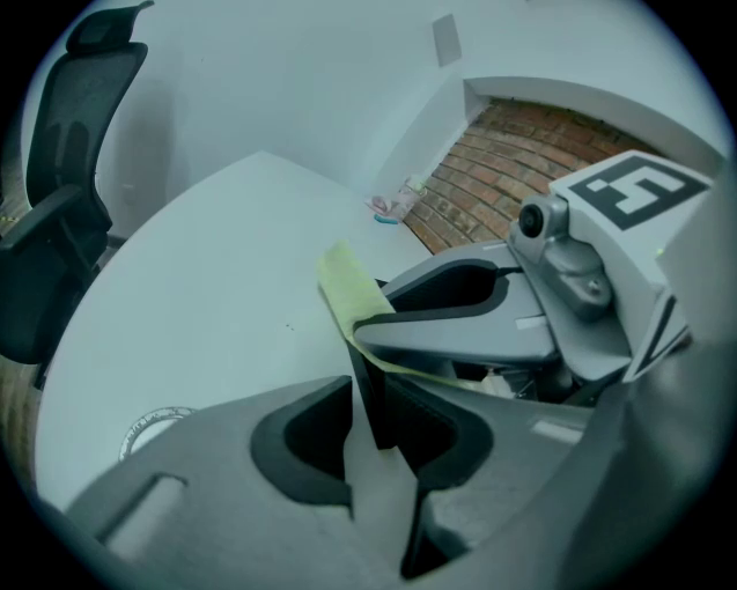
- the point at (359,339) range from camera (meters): 0.106
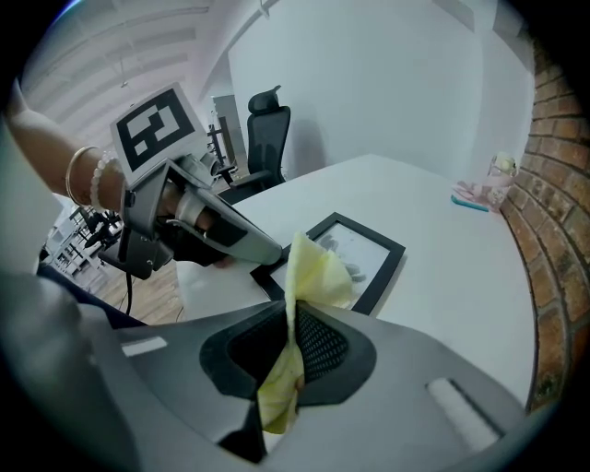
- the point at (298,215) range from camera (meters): 0.236
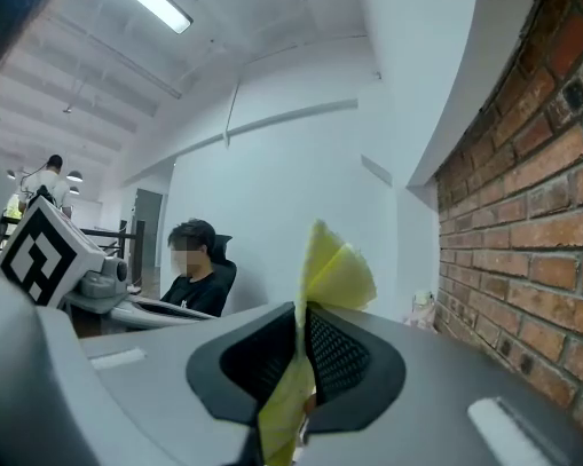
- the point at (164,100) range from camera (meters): 2.199
